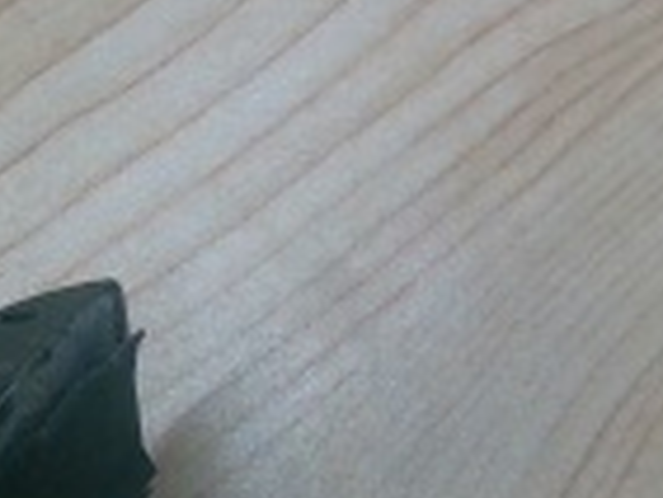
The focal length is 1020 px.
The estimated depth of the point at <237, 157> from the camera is 123 millimetres.
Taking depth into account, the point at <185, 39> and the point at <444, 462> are 64 millimetres apart.
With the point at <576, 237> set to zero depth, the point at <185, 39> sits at 20 millimetres.
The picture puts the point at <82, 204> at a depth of 122 millimetres.
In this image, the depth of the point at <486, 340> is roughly 108 millimetres.
